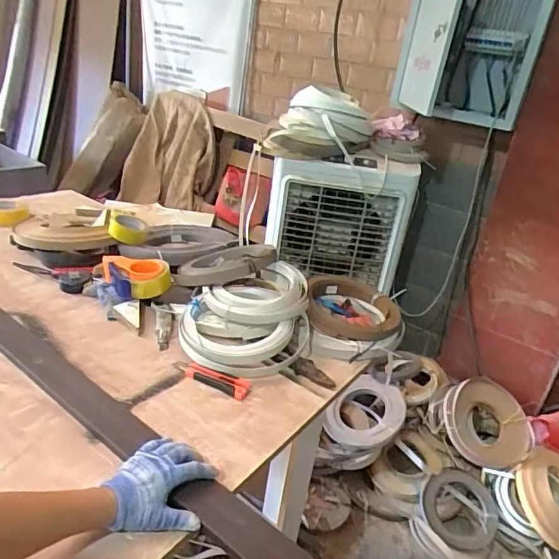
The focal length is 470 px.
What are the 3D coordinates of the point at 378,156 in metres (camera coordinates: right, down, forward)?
(0.361, -0.451, 1.737)

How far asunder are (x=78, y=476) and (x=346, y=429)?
1116 mm

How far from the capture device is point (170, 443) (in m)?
0.643

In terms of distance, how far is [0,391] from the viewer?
30.13 inches

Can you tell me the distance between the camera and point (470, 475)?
1.523 meters

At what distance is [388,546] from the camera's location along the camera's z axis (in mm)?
1427

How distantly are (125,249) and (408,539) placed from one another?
1184 millimetres

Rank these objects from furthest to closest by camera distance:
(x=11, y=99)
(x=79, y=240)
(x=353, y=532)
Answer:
(x=11, y=99) → (x=353, y=532) → (x=79, y=240)

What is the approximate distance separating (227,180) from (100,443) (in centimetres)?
191.8

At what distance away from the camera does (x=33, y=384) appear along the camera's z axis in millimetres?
781

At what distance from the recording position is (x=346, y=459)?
61.55 inches

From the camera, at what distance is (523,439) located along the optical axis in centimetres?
159.4

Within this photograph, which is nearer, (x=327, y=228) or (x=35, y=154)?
(x=327, y=228)

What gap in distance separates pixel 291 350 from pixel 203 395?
0.656 feet

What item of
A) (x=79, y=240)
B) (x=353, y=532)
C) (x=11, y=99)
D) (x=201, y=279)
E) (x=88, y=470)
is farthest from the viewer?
(x=11, y=99)

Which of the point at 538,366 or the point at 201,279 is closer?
the point at 201,279

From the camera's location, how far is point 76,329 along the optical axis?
946 mm

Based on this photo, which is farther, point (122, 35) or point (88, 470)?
point (122, 35)

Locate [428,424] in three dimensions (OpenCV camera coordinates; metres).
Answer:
(0.511, 0.498, 1.633)

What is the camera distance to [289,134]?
1788 millimetres

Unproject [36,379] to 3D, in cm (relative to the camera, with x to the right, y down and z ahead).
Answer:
(-40.4, 16.6, 78.8)

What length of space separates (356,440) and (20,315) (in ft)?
3.619

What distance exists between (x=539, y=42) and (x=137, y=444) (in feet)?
5.420
